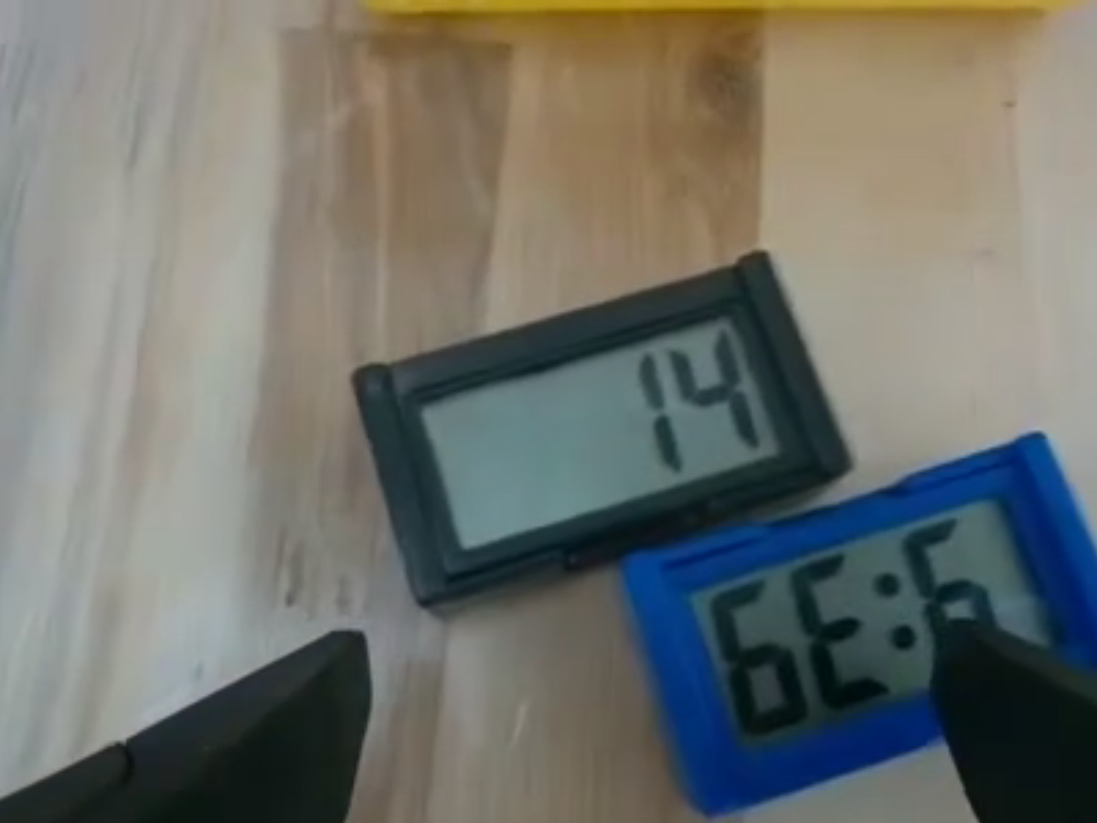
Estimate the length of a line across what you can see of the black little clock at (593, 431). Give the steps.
True size: about 6.5 cm
Edges: (384, 493), (814, 368)
Size in pixels = sqrt((814 - 384)^2 + (493 - 368)^2) = 448 px
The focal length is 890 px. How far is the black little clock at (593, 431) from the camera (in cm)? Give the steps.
Depth = focal length * true size / size in pixels = 890 * 6.5 / 448 = 12.9 cm
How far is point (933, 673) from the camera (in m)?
0.110
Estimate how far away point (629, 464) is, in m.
0.127
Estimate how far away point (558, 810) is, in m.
0.125
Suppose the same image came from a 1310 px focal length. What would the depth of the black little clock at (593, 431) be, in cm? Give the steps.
Depth = focal length * true size / size in pixels = 1310 * 6.5 / 448 = 19.0 cm
